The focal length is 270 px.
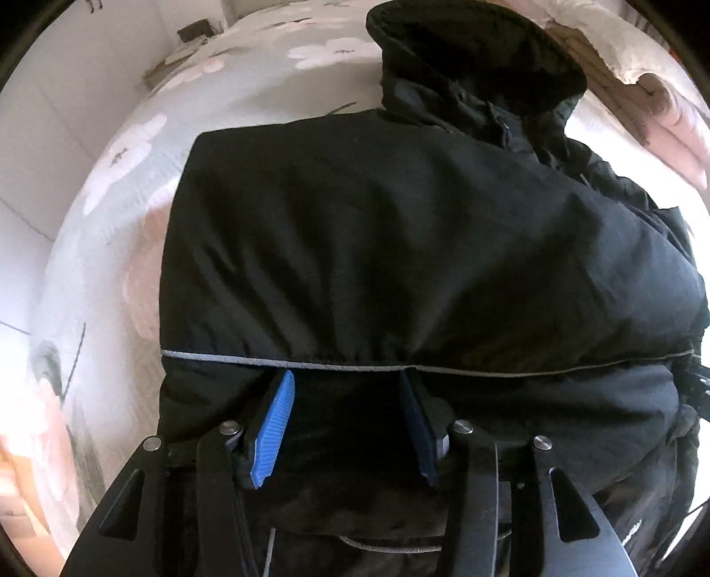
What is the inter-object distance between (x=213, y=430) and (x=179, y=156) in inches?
11.32

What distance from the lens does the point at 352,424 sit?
0.109m

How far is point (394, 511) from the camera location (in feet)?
0.299

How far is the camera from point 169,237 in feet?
0.384

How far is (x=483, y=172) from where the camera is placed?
0.375 ft

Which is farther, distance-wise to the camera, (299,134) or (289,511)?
(299,134)

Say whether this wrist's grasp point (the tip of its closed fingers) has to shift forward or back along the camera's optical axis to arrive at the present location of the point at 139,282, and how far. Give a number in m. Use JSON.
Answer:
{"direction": "forward", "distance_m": 0.039}

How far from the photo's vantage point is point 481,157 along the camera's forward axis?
0.385ft

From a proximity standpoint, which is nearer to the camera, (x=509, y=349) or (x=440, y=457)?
(x=440, y=457)

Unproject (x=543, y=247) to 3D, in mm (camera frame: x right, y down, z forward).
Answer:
(94, -27, 108)

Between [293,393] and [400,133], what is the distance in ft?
0.448

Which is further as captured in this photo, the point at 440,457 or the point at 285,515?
the point at 285,515

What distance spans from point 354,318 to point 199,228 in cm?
8.6

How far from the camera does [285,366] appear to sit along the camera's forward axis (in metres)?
0.108

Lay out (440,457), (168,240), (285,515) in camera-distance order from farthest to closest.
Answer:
1. (168,240)
2. (285,515)
3. (440,457)

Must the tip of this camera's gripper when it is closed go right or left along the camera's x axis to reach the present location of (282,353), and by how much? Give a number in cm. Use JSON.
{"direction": "left", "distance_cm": 2.7}

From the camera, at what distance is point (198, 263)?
0.361 ft

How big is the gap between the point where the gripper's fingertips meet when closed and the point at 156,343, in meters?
0.135

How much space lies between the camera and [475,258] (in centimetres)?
10.9

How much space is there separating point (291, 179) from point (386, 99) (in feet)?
0.500

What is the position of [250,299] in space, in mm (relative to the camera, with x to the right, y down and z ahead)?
(-42, -2, 109)

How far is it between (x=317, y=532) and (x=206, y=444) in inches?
2.77

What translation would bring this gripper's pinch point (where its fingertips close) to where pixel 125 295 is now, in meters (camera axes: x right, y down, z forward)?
(-0.182, -0.041, 0.036)

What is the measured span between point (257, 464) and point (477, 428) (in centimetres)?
6.5

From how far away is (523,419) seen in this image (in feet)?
0.332

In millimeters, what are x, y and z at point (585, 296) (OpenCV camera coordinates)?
(117, -3, 99)

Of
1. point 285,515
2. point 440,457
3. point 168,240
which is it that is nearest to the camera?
point 440,457
